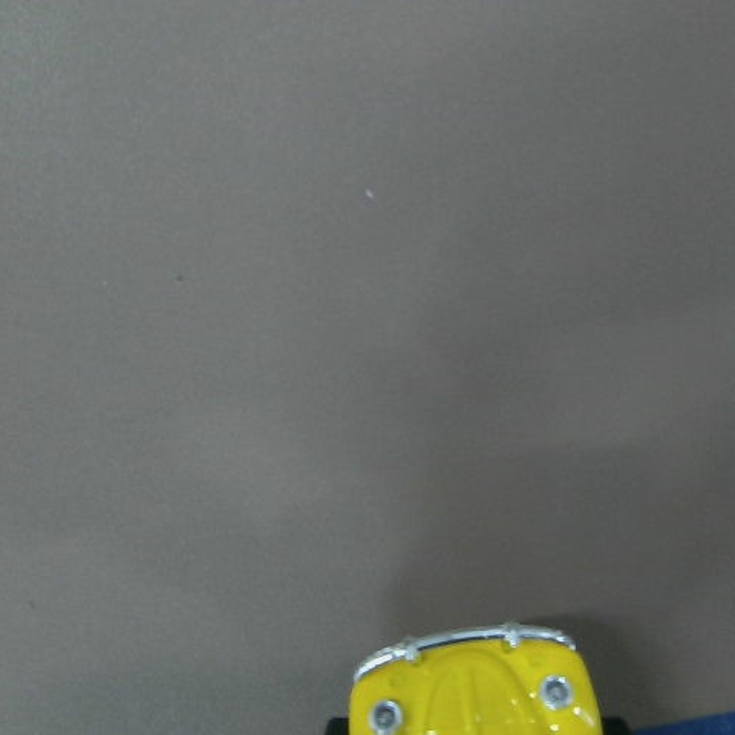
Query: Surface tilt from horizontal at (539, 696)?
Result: 48°.
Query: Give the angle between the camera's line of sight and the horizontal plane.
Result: 83°.
